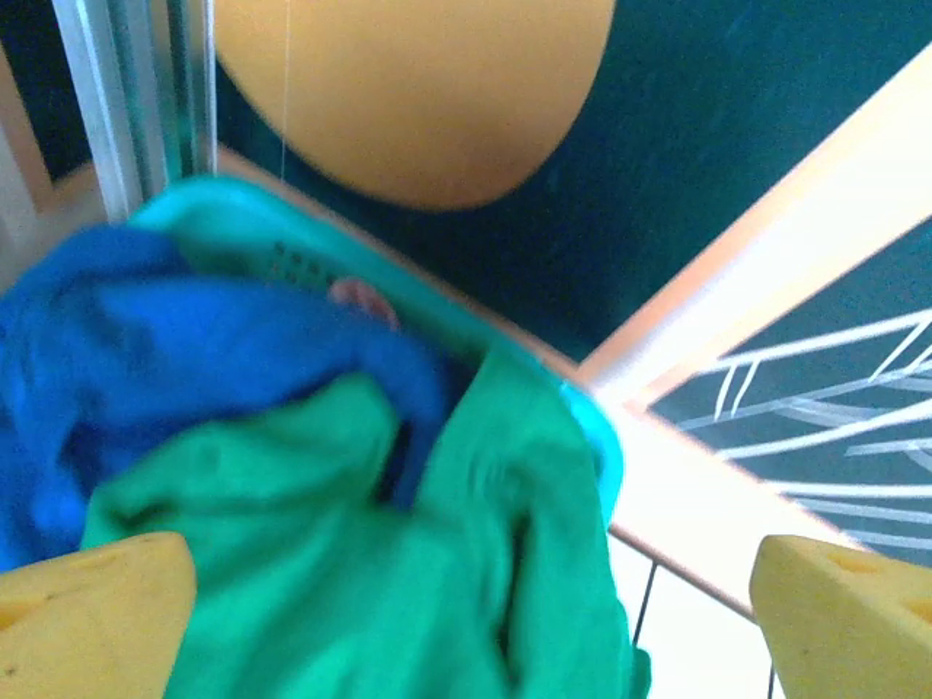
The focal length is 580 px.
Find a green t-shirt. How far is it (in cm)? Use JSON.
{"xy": [393, 583], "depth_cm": 16.9}
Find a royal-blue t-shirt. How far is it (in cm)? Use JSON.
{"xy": [175, 357], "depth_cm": 19.0}
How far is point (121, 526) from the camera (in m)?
0.16
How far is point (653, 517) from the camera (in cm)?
36.3
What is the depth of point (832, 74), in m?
0.16
